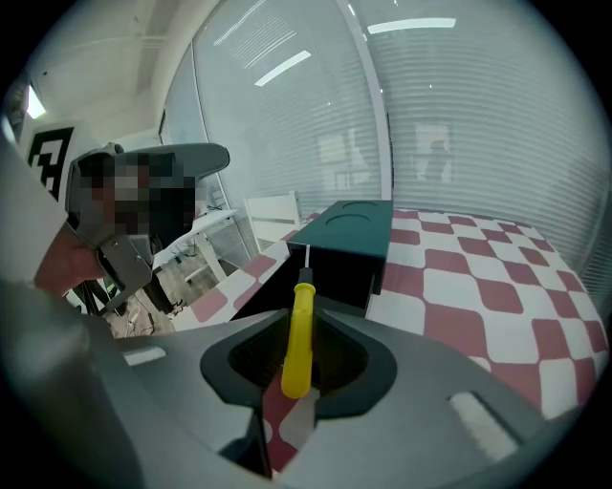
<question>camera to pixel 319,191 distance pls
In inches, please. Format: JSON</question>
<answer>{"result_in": 22.4}</answer>
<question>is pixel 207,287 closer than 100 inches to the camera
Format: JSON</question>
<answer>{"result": true}</answer>
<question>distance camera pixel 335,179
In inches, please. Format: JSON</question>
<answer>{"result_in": 20.0}</answer>
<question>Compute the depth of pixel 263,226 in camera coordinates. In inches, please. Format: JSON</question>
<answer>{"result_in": 27.6}</answer>
